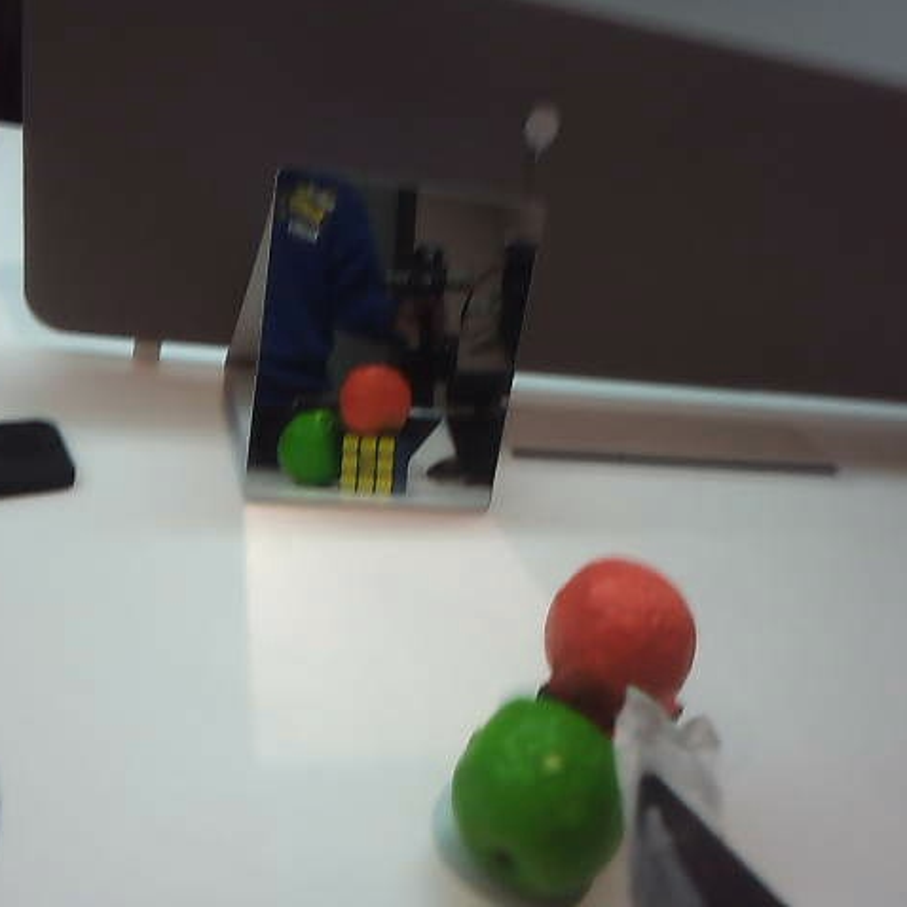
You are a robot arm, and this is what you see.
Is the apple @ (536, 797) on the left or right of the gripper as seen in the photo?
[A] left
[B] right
[B]
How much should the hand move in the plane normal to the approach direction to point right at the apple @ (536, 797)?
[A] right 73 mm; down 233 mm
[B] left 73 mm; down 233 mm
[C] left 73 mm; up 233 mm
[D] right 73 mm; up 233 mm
[A]
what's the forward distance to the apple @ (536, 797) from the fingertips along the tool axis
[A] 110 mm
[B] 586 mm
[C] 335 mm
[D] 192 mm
[D]
